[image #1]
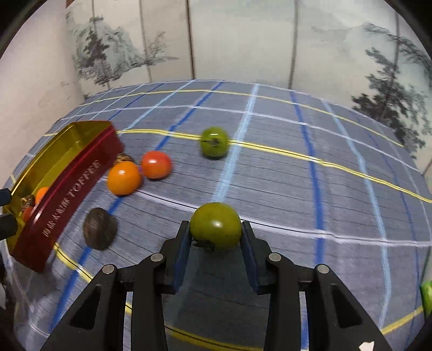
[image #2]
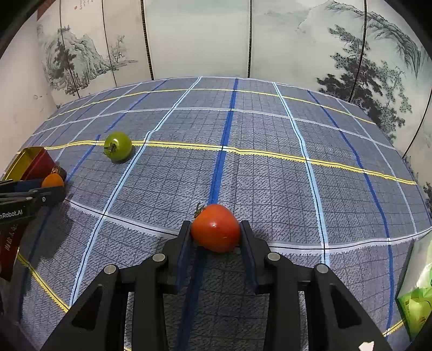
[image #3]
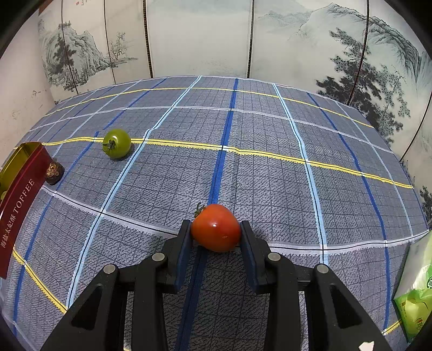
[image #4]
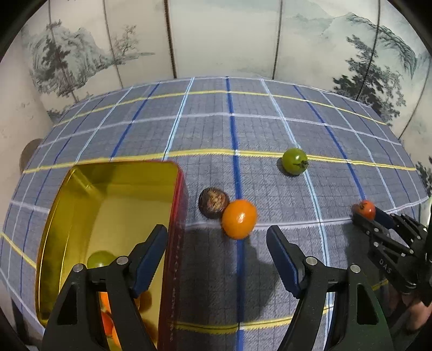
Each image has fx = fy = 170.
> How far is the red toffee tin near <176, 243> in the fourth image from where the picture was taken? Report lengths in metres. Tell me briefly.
0.139 m, roughly.
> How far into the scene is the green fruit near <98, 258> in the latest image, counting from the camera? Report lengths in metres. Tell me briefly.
Estimated at 0.121 m.
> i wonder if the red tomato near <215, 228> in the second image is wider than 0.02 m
yes
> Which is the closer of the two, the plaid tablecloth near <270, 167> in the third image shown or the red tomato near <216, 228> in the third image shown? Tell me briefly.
Looks like the red tomato.
